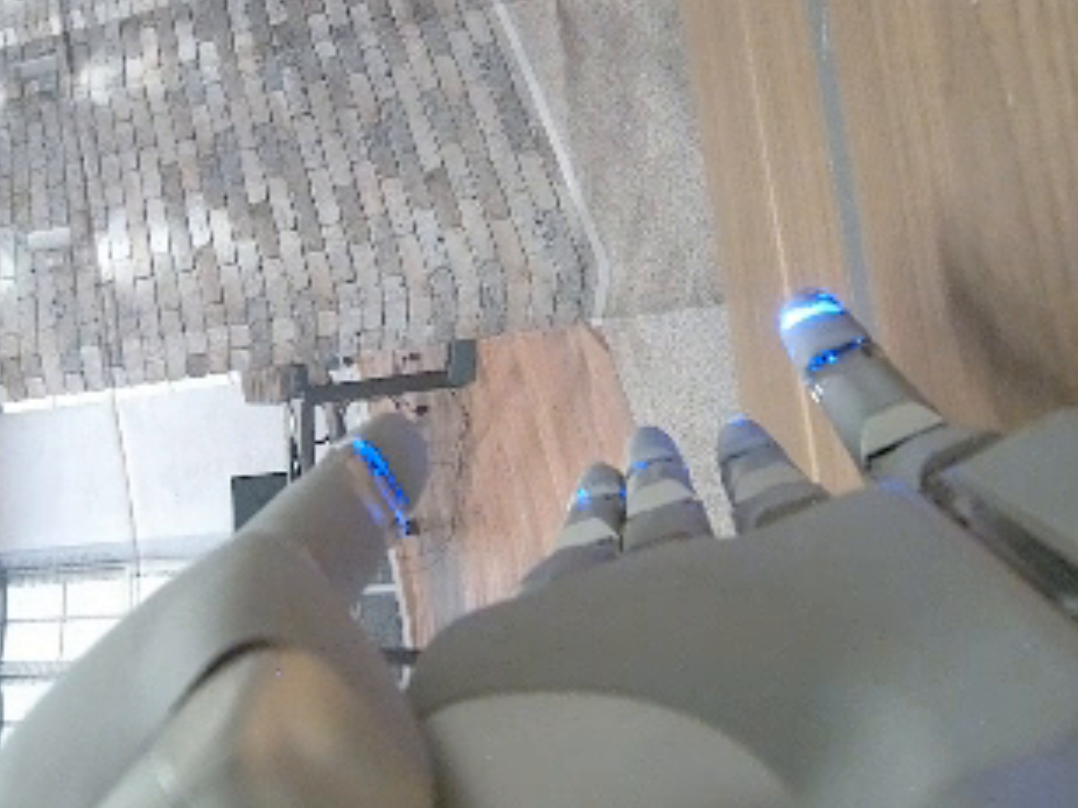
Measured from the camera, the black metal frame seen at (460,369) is 593 millimetres away.
